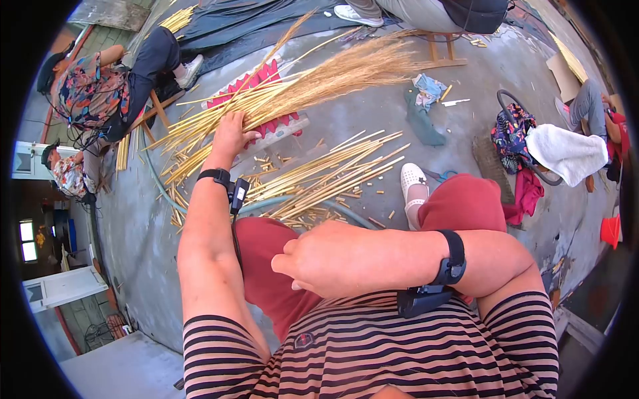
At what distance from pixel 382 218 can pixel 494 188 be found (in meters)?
0.481

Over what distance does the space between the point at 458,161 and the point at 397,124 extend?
28.2 centimetres

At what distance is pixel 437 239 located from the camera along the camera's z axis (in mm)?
178

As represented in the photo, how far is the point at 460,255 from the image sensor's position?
16.7 cm

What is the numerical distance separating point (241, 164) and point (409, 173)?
64.6 cm

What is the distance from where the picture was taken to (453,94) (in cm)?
64.6

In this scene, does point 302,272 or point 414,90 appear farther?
point 414,90

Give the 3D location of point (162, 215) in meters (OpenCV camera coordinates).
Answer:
(-0.921, 0.091, 0.889)

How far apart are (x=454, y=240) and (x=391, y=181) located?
0.534 meters

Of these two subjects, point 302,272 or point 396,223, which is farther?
point 396,223

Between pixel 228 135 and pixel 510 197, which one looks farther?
pixel 510 197

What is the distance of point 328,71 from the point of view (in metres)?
0.377

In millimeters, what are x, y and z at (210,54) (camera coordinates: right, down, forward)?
(-689, -874, 863)

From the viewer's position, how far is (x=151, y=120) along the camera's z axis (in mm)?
916

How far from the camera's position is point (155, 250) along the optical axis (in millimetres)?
900

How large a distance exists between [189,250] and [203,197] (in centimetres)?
9.7

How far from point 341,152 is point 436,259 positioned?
58.8 cm

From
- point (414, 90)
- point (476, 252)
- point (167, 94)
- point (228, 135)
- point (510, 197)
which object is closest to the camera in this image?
point (476, 252)

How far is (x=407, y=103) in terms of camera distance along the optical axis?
0.671 m

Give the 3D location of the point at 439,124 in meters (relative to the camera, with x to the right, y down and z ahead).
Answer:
(0.446, -0.292, 0.668)

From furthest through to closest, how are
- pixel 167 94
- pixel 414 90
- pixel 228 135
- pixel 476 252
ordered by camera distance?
1. pixel 167 94
2. pixel 414 90
3. pixel 228 135
4. pixel 476 252

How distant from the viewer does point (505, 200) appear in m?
0.501

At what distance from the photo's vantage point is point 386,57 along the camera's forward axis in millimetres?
354
